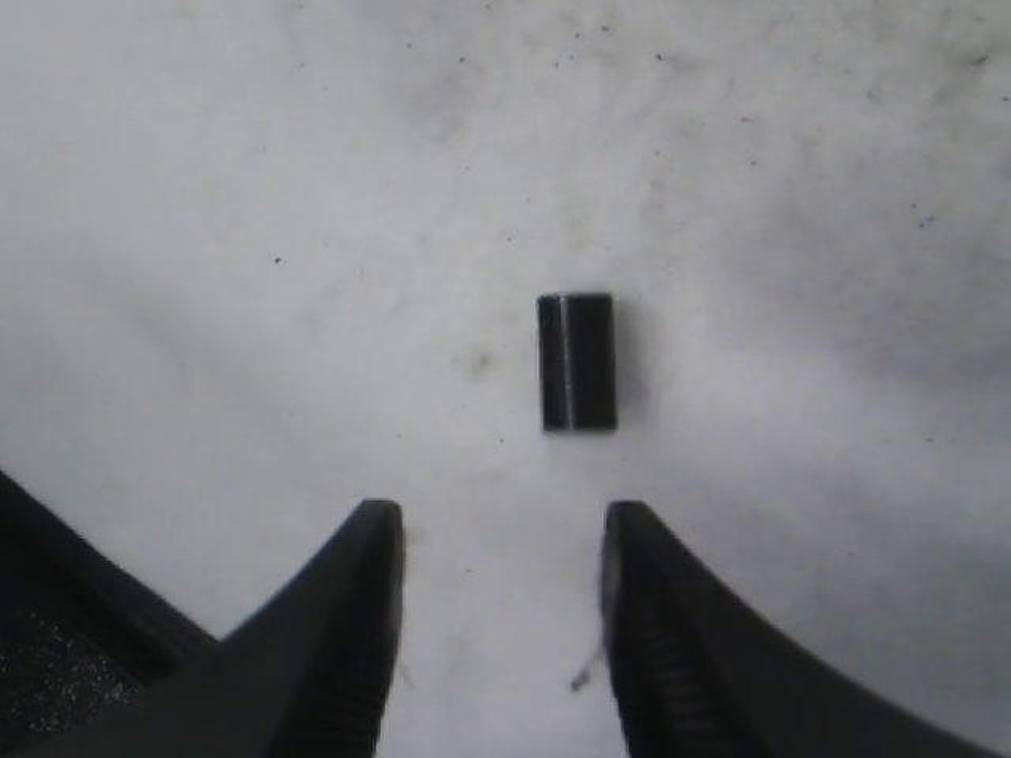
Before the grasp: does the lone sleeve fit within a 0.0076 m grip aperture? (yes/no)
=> no
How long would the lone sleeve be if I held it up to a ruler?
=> 0.032 m
